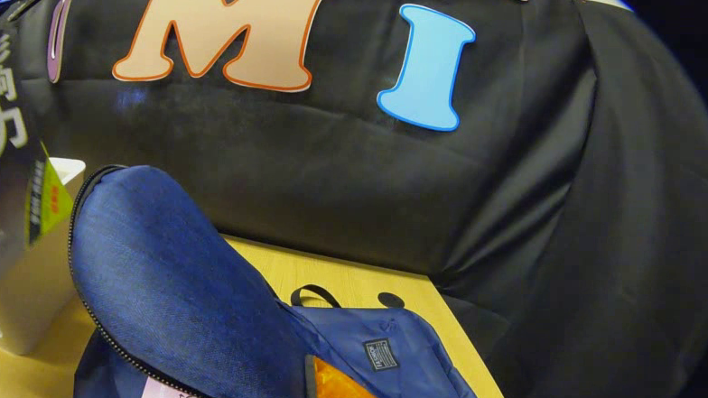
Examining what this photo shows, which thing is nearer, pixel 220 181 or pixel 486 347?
pixel 220 181

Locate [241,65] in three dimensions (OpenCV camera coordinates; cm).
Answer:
(-18.5, -28.0, 44.4)

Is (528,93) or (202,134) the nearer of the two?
(202,134)

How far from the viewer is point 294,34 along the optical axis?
17.30 inches

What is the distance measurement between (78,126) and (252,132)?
0.427m

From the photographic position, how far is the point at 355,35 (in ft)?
1.518

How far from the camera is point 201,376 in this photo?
0.070 metres

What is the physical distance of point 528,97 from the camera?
1.837ft

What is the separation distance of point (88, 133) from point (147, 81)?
201 millimetres

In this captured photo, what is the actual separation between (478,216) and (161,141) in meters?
0.694

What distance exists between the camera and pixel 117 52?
1.191ft

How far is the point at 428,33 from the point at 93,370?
2.479 ft

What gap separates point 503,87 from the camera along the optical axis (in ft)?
1.791

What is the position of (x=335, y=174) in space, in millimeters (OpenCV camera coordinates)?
(-34, -52, 544)

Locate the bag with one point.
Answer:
(412, 374)

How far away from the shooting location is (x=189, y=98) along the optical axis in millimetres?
448

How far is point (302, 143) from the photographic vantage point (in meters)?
0.516
